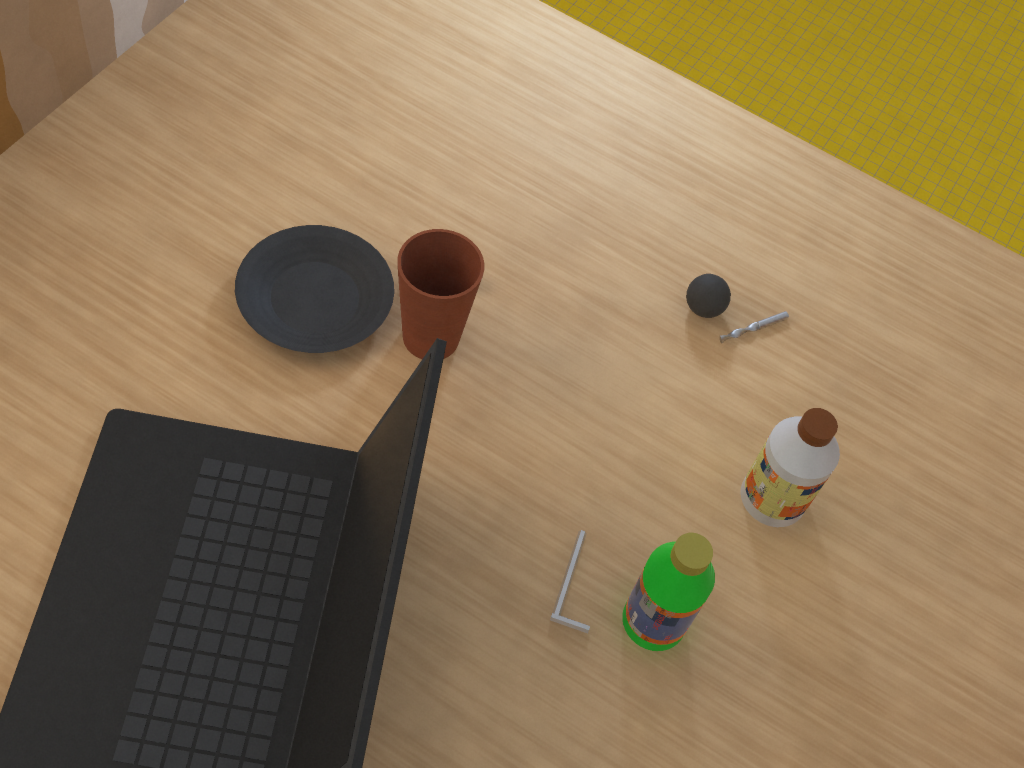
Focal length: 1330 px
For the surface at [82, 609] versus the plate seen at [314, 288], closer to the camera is the surface at [82, 609].
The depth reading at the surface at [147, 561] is 1083 mm.
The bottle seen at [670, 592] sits 1026 mm from the camera.
